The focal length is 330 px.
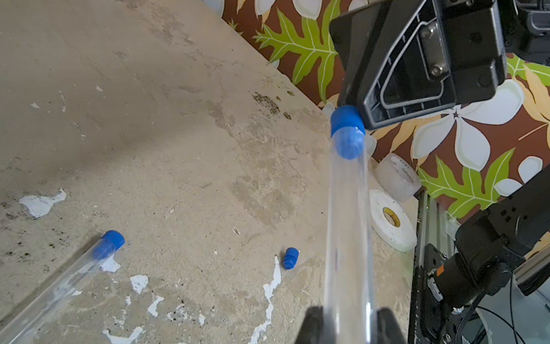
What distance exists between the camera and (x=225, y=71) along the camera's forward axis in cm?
63.2

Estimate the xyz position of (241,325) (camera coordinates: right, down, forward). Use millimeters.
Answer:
(-25, 130, 336)

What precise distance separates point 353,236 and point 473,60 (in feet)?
0.456

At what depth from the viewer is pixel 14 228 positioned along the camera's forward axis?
0.986ft

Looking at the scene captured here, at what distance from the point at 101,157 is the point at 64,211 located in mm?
68

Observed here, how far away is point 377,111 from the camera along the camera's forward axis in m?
0.150

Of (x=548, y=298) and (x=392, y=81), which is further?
(x=548, y=298)

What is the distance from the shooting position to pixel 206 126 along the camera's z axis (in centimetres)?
49.7

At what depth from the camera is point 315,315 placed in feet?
0.283

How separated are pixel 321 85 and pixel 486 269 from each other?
1.755ft

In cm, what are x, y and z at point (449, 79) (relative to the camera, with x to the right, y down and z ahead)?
(10.0, -5.0, 17.3)

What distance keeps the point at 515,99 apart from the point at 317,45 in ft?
1.511

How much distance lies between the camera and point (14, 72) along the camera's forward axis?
39.4cm

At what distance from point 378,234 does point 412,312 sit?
124 millimetres

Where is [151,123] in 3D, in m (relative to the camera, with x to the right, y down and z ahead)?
(-0.142, -0.057, 0.446)

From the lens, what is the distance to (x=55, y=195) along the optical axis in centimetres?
33.2

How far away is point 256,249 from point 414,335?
0.243m

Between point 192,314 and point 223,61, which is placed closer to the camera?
point 192,314

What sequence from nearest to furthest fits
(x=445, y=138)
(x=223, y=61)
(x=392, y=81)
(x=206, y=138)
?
(x=392, y=81), (x=206, y=138), (x=223, y=61), (x=445, y=138)

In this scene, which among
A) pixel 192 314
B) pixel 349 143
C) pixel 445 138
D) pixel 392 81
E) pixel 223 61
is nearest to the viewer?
pixel 349 143

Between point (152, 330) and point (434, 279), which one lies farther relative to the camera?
point (434, 279)

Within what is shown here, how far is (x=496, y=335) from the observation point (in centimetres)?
53.3

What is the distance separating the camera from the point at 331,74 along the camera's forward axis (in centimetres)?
78.9
